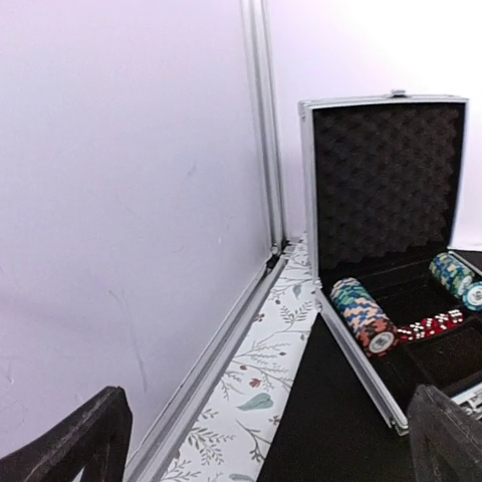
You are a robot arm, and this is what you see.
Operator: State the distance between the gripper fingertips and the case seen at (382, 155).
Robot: The distance separating the case seen at (382, 155) from the fingertips is 309 mm.
